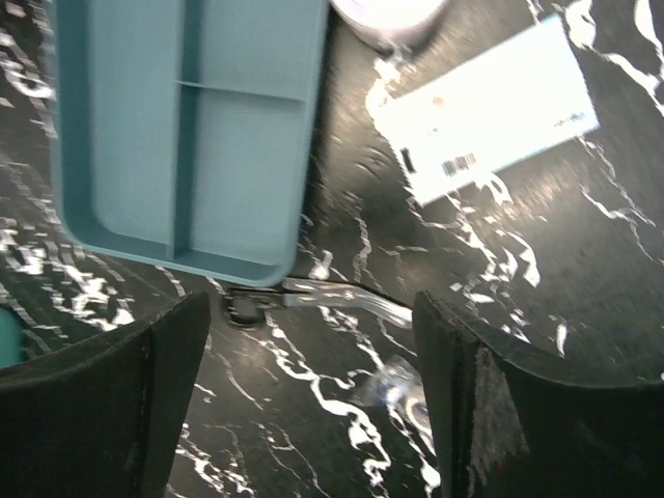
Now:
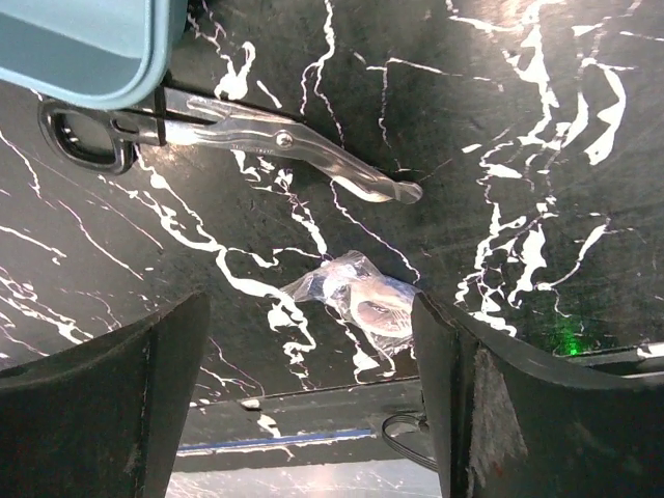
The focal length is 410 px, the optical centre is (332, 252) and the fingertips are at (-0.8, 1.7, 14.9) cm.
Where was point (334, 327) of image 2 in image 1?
[401, 439]
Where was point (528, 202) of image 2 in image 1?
[505, 315]
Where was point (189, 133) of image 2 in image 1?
[297, 300]
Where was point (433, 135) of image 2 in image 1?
[431, 282]
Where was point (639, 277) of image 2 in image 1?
[615, 362]
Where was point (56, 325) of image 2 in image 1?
[194, 461]
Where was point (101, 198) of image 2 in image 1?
[243, 348]
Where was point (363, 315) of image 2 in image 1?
[416, 416]
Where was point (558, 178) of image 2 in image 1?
[517, 298]
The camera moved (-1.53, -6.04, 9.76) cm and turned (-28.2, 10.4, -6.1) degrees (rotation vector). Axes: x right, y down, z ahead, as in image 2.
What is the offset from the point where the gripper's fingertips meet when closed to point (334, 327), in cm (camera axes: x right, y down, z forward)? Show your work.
Match in image 1: (401, 439)
Lens distortion: small
Without the rotation = (401, 439) rotated by (28.2, -10.4, 6.1) degrees = (314, 226)
Disparity in y = 226 - 327 = -101 px
Pixels from centre = 226 - 252 = -26 px
Depth = (focal length · move down - pixels from centre · move ahead) / disparity = (410 · (-6.04) - (-26) · 9.76) / (-101) = (-2476.4 - (-253.76)) / (-101) = -2222.64 / (-101) = 22.0 cm
Right of the camera = (x - centre x) · depth / focal length = (334 - 332) · 22.0 / 410 = 0.1 cm
Down from the camera = (y - centre y) · depth / focal length = (327 - 252) · 22.0 / 410 = 4.0 cm
From the fingertips = (right, down, depth) - fingertips = (0.1, 4.0, 22.0) - (-0.8, 1.7, 14.9) = (0.9, 2.3, 7.1) cm
Between the fingers? no
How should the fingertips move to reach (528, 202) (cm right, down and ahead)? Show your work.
Match in image 1: (505, 315)
Lens distortion: small
Without the rotation = (505, 315) rotated by (28.2, -10.4, 6.1) degrees = (430, 124)
Disparity in x = 430 - 528 = -98 px
Pixels from centre = 430 - 332 = 98 px
Depth = (focal length · move right - pixels from centre · move ahead) / disparity = (410 · (-1.53) - 98 · 9.76) / (-98) = (-627.3 - 956.48) / (-98) = -1583.78 / (-98) = 16.2 cm
Right of the camera = (x - centre x) · depth / focal length = (528 - 332) · 16.2 / 410 = 7.7 cm
Down from the camera = (y - centre y) · depth / focal length = (202 - 252) · 16.2 / 410 = -2.0 cm
From the fingertips = (right, down, depth) - fingertips = (7.7, -2.0, 16.2) - (-0.8, 1.7, 14.9) = (8.5, -3.7, 1.3) cm
Between the fingers? no
